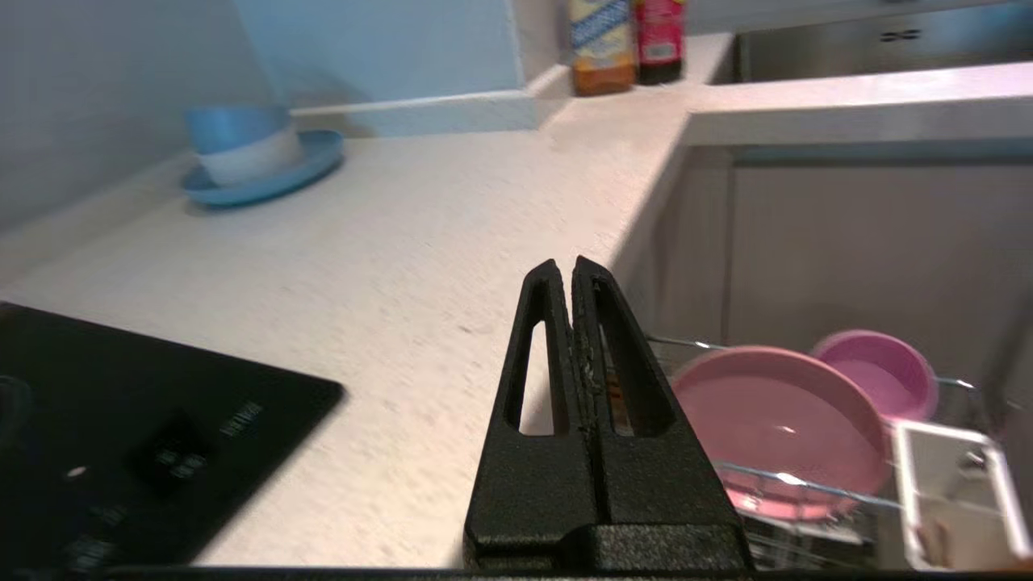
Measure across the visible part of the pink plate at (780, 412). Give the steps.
Physical size ≈ 17.5 cm
Opposite edges: (745, 346), (833, 511)
Size in the image = sqrt((833 - 745)^2 + (511 - 346)^2) = 187 px
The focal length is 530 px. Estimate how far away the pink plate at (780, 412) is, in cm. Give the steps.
Distance from the camera = focal length * physical size / size in the image = 530 * 17.5 / 187 = 49.6 cm
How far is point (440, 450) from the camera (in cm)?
23.0
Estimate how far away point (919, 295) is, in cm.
59.8
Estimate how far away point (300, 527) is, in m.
0.21
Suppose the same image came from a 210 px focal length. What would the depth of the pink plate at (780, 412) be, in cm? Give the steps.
Distance from the camera = focal length * physical size / size in the image = 210 * 17.5 / 187 = 19.7 cm
